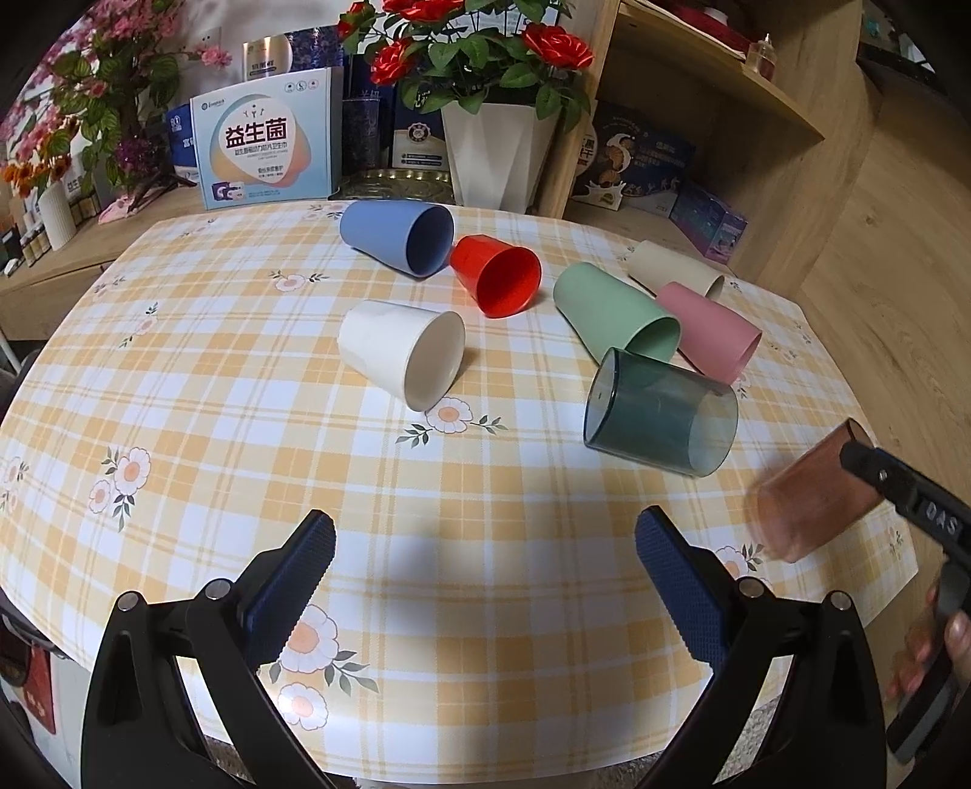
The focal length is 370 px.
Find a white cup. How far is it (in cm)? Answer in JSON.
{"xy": [409, 352], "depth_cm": 19.9}
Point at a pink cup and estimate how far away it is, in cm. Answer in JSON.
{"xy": [720, 340], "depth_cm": 27.8}
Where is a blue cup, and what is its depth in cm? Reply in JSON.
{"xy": [406, 233], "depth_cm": 28.9}
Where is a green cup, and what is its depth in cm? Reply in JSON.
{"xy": [612, 313], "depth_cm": 25.9}
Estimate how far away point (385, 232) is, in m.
0.30
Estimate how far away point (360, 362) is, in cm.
22.5
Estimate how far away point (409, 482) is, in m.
0.21
